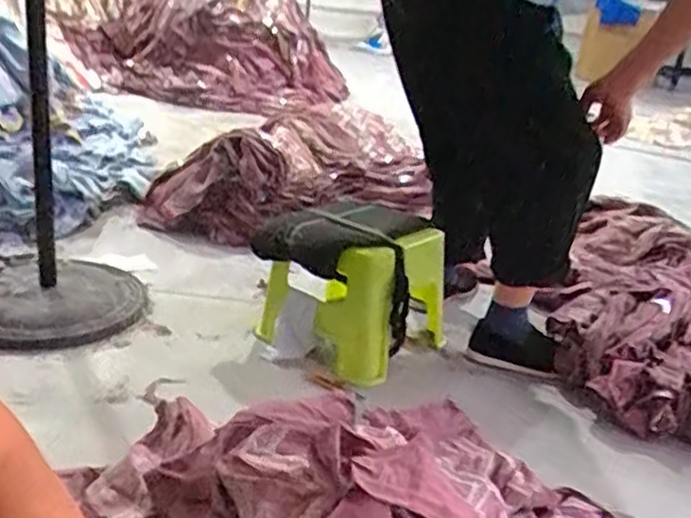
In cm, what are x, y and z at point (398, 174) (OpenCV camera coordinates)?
(15.0, -23.9, 204.5)

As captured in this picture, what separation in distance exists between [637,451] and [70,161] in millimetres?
1665

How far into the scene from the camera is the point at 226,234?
76.54 inches

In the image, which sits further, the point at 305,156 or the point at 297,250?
the point at 305,156

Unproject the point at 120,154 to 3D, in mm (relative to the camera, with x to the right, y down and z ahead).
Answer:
(-718, -333, 2307)

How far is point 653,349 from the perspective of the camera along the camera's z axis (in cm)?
137.9

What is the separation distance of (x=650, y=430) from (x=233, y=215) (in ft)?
3.819

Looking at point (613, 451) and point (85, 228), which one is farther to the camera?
point (85, 228)

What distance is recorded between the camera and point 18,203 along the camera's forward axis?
1.805m

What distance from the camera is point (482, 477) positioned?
1.007m

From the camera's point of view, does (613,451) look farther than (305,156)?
No

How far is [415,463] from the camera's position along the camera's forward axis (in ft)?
1.954

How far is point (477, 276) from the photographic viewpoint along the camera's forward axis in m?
1.708

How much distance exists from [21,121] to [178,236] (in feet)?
1.838

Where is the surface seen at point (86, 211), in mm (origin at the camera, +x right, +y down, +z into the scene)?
(-694, -128, 1938)

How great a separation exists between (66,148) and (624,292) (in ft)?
5.237

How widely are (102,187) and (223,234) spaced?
41.6 centimetres

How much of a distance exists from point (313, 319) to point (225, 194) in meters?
0.678

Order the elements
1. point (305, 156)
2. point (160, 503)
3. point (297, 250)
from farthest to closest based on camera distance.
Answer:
point (305, 156) > point (297, 250) > point (160, 503)

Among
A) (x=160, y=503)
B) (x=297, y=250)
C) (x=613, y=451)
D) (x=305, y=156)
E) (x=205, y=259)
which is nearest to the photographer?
(x=160, y=503)

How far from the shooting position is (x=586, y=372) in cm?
138.0

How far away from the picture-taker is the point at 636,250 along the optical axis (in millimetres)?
2032

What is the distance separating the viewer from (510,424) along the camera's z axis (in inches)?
53.09
